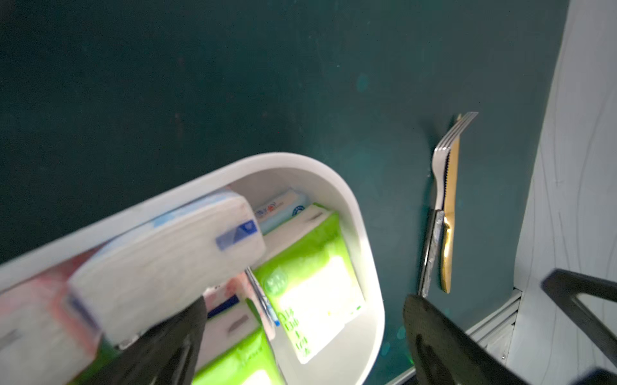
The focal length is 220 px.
1. Teleop check — nudging the hand 3 cm forward, would it still be short of the pale green packet at [307, 279]? (Y/N)
N.
